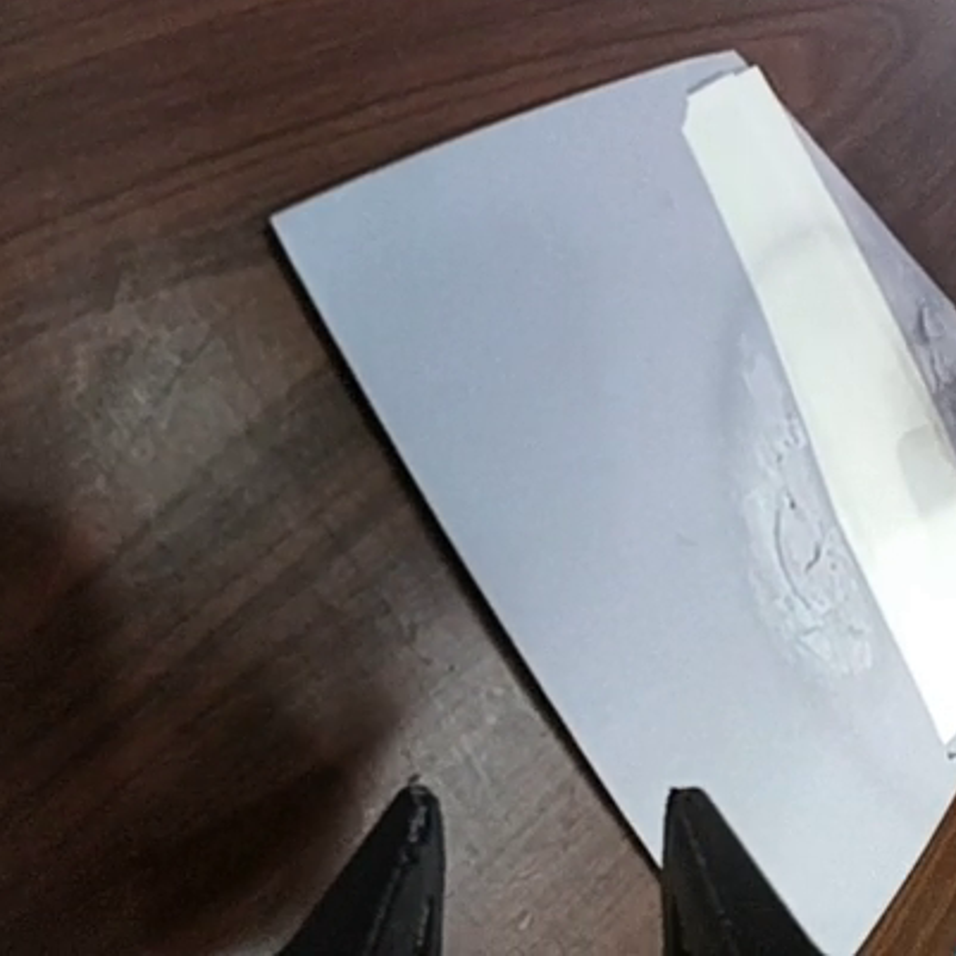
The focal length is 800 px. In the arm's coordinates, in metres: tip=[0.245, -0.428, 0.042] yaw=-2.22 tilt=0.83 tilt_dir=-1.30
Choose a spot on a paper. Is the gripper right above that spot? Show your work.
Paper: pixel (902, 501)
Spot straight below the gripper: (436, 770)
Gap right in the image ≈ 0.133 m
Gap up in the image ≈ 0.050 m
Image right, in the arm's axes = (cos(yaw), sin(yaw)) = (cos(-2.22), sin(-2.22)) = (-0.605, -0.797)
Image up, in the arm's axes = (-sin(yaw), cos(yaw)) = (0.797, -0.605)
Move = gap right × image right + gap up × image up = 0.133 × (-0.605, -0.797) + 0.050 × (0.797, -0.605) = (-0.041, -0.136) m
Goal = tip + move = (0.245, -0.428) + (-0.041, -0.136) = (0.204, -0.564) m
Distance to move = √((-0.041)² + (-0.136)²) = 0.142 m
Lined up (within 0.02 m)? 0.142 ≥ 0.02, so no
